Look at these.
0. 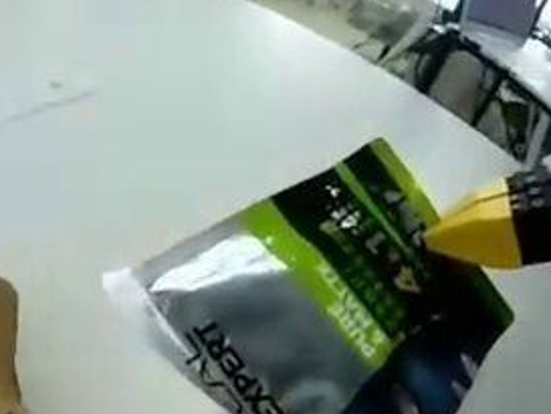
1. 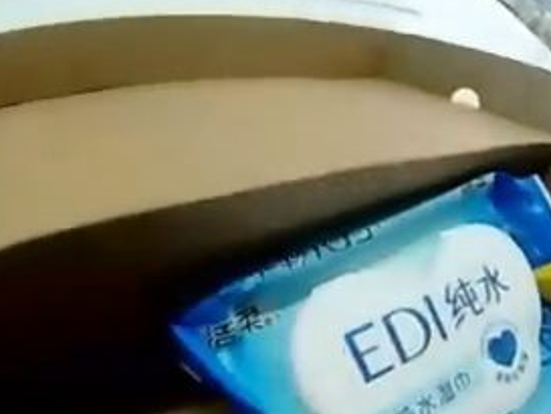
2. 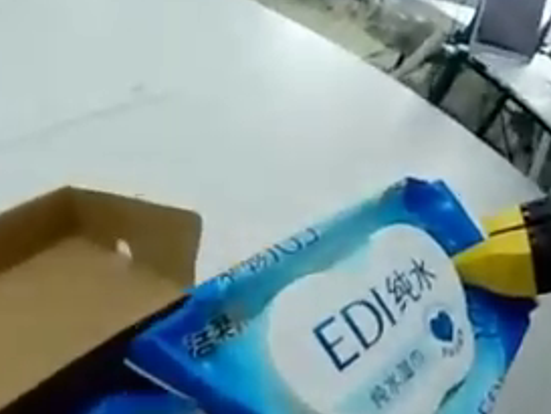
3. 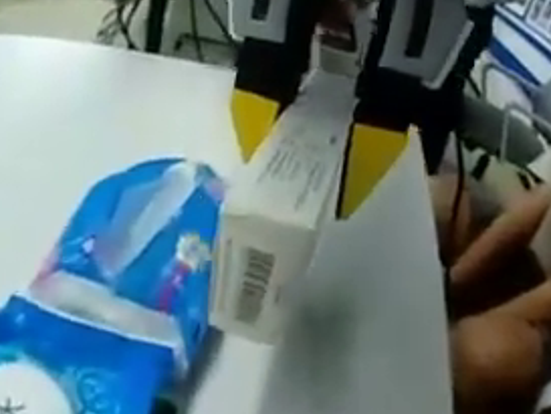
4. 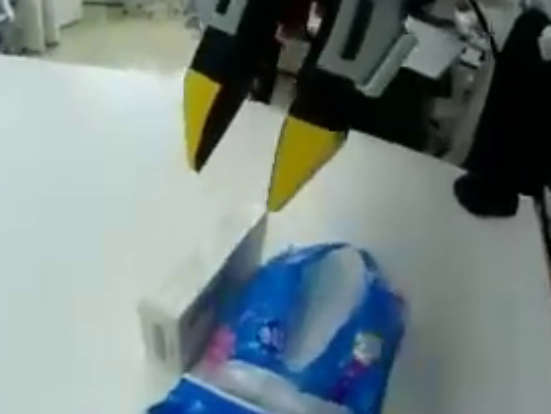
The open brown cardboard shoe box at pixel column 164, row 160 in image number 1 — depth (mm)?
115 mm.
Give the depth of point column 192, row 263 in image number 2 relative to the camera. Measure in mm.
215 mm.
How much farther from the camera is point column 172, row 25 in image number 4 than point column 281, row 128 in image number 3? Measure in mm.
3382 mm.
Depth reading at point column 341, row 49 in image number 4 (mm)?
158 mm.
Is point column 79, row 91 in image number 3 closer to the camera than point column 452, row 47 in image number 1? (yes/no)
No.
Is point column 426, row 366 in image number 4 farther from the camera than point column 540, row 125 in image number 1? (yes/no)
Yes.
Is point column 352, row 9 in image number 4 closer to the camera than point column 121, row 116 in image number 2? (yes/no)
Yes.
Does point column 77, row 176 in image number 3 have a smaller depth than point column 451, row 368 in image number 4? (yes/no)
No.
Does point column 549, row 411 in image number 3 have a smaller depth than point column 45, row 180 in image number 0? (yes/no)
No.
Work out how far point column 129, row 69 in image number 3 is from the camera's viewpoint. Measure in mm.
491 mm.
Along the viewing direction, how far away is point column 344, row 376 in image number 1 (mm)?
116 mm.
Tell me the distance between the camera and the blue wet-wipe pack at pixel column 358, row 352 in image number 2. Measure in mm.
137 mm.
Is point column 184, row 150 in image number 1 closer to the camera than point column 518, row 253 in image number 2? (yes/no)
Yes.
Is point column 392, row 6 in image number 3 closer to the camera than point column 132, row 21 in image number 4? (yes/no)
Yes.
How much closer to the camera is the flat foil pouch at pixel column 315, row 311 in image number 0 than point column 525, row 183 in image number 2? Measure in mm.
495 mm.
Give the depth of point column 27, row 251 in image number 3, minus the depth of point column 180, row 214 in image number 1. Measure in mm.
160 mm.
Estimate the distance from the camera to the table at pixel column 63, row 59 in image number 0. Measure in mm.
449 mm.
